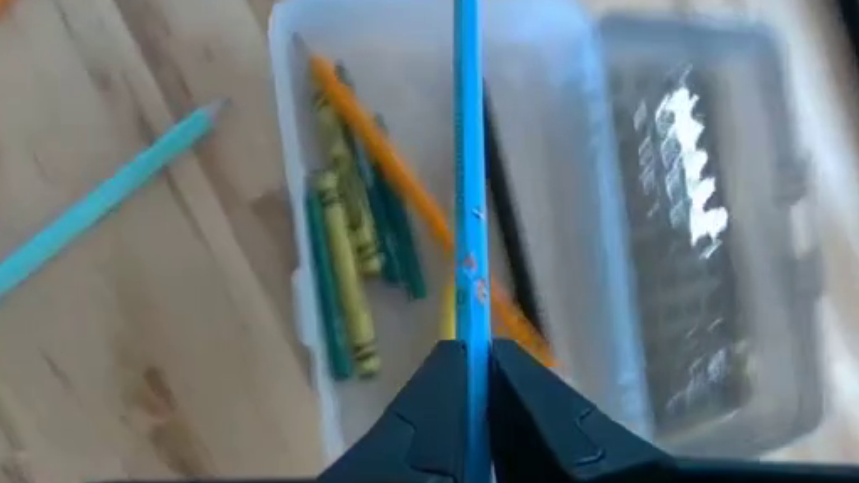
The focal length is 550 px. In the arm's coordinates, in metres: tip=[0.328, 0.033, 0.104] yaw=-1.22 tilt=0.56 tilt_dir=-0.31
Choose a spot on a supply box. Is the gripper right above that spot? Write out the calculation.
Supply box: at (547, 64)
Going straight down, the gripper lands at: (340, 334)
Offset right in the picture ~ 0.100 m
Offset up in the picture ~ 0.126 m
Picture right, in the arm's axes = (cos(yaw), sin(yaw)) = (cos(-1.22), sin(-1.22)) = (0.344, -0.939)
Picture up, in the arm's axes = (-sin(yaw), cos(yaw)) = (0.939, 0.344)
Move = offset right * picture right + offset up * picture up = 0.100 * (0.344, -0.939) + 0.126 * (0.939, 0.344) = (0.153, -0.051) m
Goal = tip + move = (0.328, 0.033) + (0.153, -0.051) = (0.481, -0.018) m
Length of the move = sqrt(0.153**2 + (-0.051)**2) = 0.161 m
Lined up (within 0.02 m)? 0.161 >= 0.02, so no
